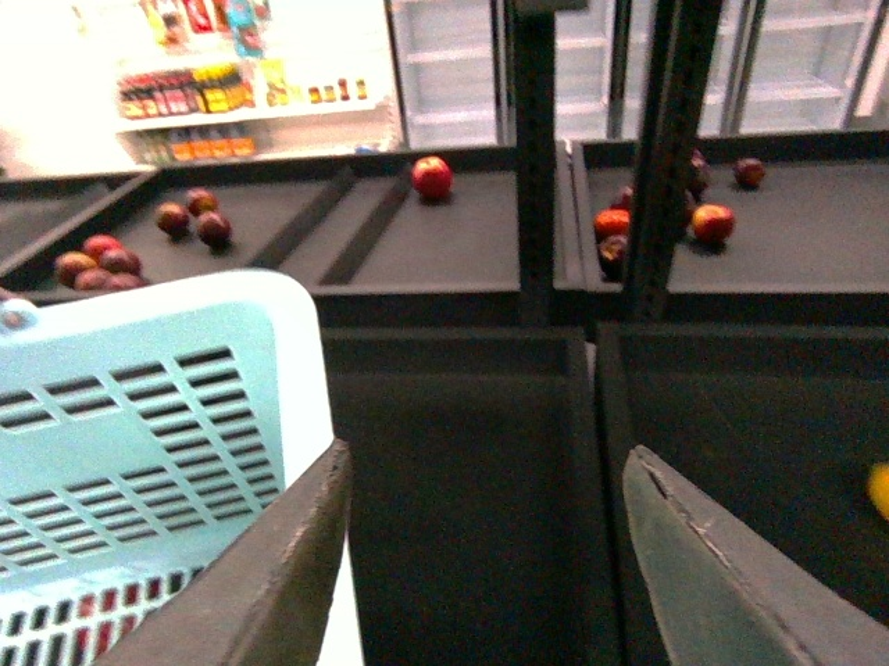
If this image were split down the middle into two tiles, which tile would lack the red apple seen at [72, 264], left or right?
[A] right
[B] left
[A]

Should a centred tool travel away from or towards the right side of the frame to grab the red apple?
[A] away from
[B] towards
[A]

